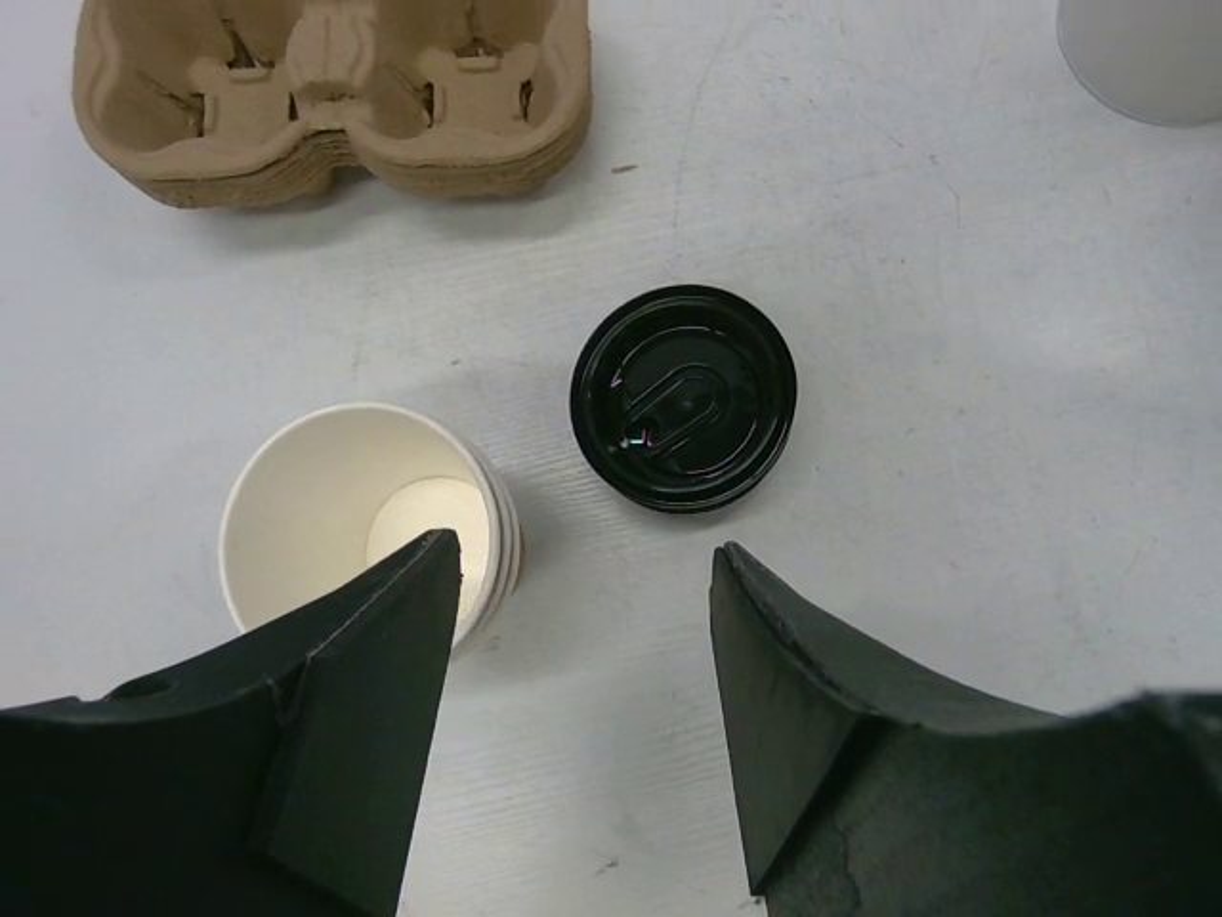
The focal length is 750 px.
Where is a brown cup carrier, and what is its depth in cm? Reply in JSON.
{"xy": [222, 104], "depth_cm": 34.7}
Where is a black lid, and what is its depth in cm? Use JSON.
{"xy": [684, 381], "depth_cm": 30.8}
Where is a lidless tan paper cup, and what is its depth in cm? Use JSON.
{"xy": [354, 478], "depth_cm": 27.8}
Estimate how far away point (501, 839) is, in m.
0.322
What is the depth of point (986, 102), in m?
0.354
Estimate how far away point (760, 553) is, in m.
0.332
